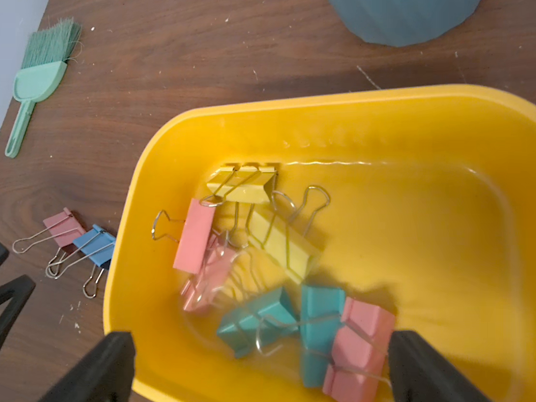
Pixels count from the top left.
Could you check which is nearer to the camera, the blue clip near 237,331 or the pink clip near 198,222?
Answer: The blue clip is the nearer one.
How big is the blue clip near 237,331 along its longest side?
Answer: I make the blue clip near 237,331 about 5.4 cm.
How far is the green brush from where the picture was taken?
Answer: The green brush sits about 51.8 cm away.
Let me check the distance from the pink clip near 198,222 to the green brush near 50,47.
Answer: Close to 44.1 cm.
